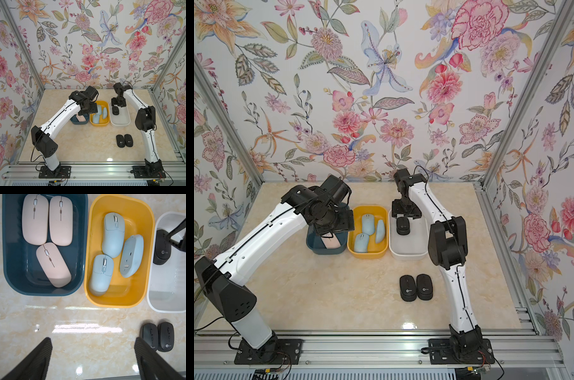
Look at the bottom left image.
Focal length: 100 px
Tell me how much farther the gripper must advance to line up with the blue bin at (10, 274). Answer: ~14.5 centimeters
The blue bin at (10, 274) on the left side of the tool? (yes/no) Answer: yes
